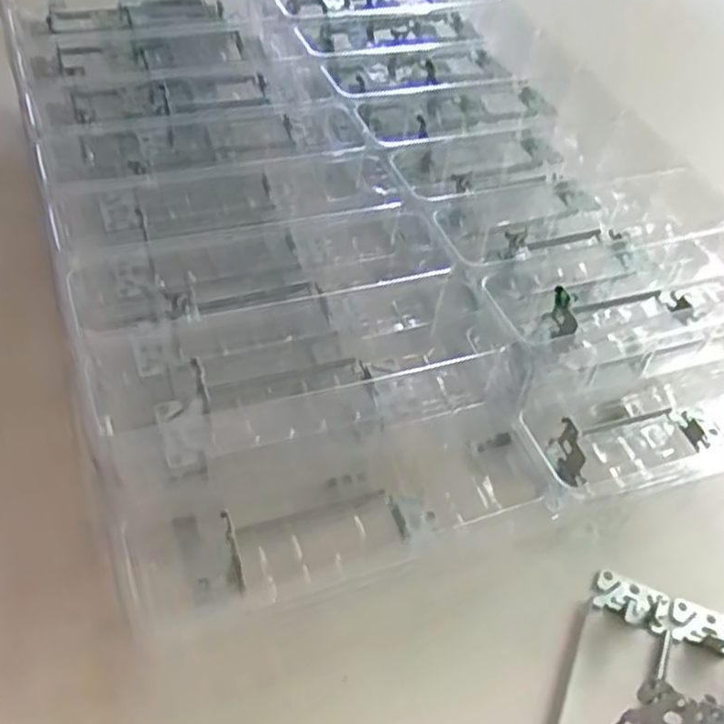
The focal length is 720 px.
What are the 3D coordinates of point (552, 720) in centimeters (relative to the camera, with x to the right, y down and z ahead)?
(7.8, 14.7, 28.2)

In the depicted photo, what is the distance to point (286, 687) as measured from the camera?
0.275 m

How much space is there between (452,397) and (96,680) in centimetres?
18.6

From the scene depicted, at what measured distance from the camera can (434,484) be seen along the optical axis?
30.9 cm

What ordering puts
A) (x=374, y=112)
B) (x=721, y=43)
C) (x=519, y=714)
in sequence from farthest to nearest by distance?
(x=721, y=43), (x=374, y=112), (x=519, y=714)

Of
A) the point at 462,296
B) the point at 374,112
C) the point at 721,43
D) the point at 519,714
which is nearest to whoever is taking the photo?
the point at 519,714

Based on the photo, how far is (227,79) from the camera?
0.461 m

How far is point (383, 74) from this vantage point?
476 mm

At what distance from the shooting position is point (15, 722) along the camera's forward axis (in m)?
0.276

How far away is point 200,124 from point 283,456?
20.5 cm

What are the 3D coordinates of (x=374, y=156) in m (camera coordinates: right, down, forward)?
(0.007, -0.106, 0.381)

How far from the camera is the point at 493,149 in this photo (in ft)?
1.376

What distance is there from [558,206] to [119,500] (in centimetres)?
27.0

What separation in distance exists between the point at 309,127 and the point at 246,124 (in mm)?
37

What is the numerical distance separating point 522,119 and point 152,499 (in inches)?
12.58

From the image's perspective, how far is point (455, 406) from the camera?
0.304 meters

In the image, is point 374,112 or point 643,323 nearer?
point 643,323

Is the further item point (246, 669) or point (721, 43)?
point (721, 43)

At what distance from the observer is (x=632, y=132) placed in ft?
1.356

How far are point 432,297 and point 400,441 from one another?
0.073 meters

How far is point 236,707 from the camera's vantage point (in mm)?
274

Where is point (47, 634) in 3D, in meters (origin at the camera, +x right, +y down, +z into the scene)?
(-0.131, 0.114, 0.291)

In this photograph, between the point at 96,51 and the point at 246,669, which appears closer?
the point at 246,669
